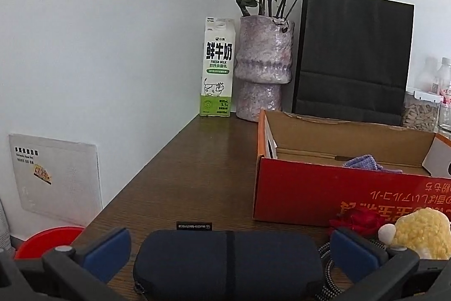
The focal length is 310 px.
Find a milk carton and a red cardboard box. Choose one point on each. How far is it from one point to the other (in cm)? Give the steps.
Milk carton: at (220, 33), depth ~ 68.7 cm
Red cardboard box: at (304, 186), depth ~ 30.1 cm
Difference across the image ~ 32.2 cm
Depth difference = 68.7 - 30.1 = 38.6 cm
Total distance = sqrt(difference across the image**2 + depth difference**2) = sqrt(32.2**2 + 38.6**2) = 50.3 cm
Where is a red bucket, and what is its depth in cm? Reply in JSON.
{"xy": [43, 241], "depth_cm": 91.8}
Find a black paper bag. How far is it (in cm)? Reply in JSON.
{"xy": [353, 56], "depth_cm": 64.6}
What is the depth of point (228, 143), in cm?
57.0
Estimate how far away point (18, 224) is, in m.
1.126
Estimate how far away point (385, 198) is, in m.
0.296
